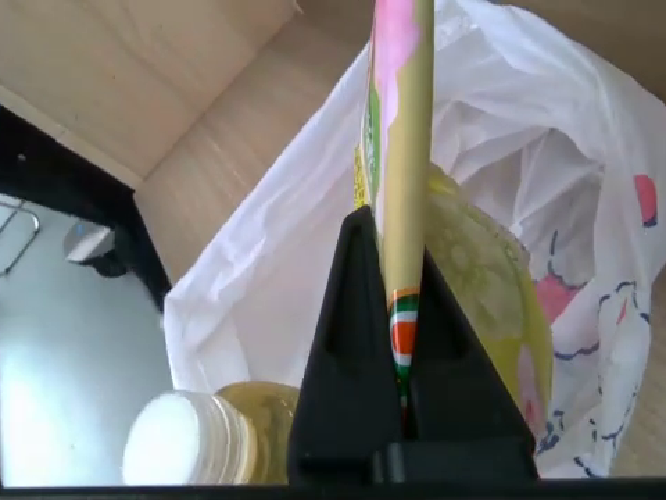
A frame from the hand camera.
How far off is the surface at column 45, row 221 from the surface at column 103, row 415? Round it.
Roughly 5 ft

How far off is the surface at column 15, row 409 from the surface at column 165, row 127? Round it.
Roughly 6 ft

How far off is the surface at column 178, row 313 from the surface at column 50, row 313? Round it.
Roughly 7 ft

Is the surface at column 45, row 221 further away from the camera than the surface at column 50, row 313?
Yep

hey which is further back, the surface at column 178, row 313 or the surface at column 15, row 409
The surface at column 15, row 409

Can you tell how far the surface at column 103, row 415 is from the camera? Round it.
Roughly 5 ft

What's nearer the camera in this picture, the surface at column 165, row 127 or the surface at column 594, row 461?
The surface at column 594, row 461

